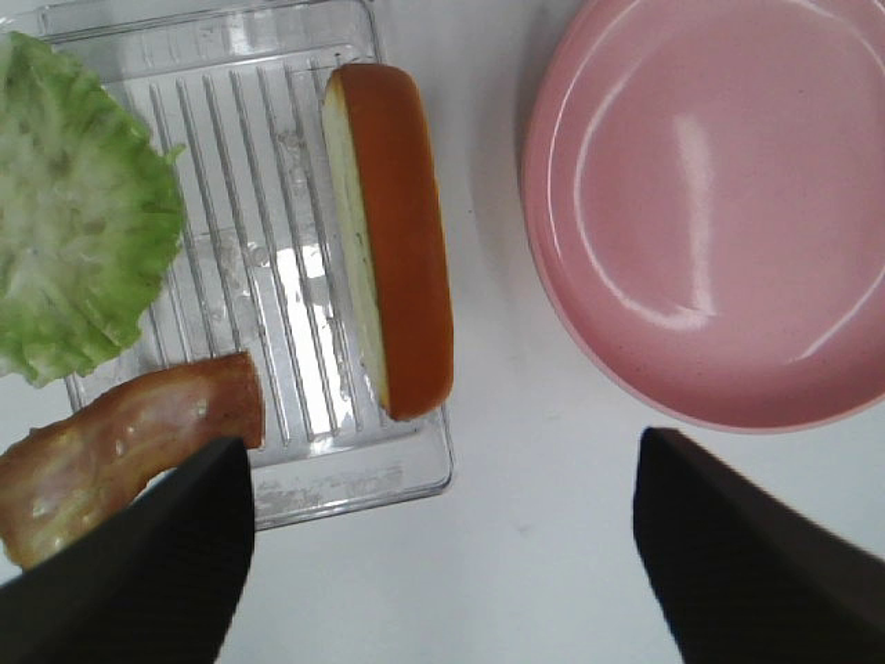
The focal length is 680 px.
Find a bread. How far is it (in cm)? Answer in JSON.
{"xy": [394, 235], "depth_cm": 16.1}
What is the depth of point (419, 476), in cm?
31.4
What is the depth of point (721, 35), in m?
0.296
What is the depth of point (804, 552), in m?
0.079
